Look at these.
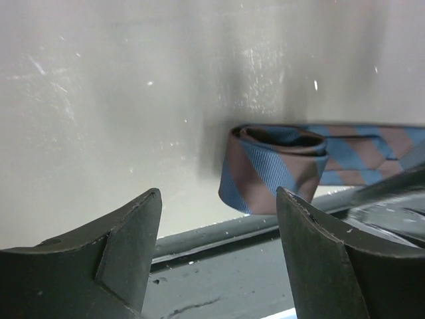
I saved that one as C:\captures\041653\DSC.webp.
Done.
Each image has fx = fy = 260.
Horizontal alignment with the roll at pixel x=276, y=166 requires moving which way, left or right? right
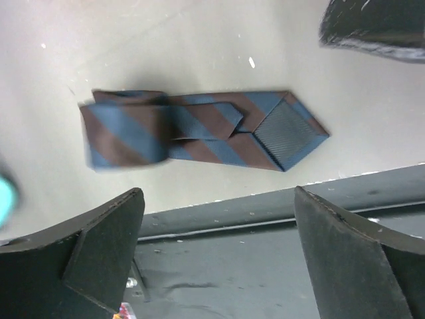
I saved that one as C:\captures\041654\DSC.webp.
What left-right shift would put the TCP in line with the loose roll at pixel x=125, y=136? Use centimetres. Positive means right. -7.6
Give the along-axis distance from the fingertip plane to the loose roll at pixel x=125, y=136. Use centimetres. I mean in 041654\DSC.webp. 6.9
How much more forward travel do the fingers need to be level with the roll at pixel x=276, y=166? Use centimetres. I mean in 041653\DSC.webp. 3.6
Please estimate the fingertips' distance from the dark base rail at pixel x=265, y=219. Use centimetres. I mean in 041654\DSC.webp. 13.7
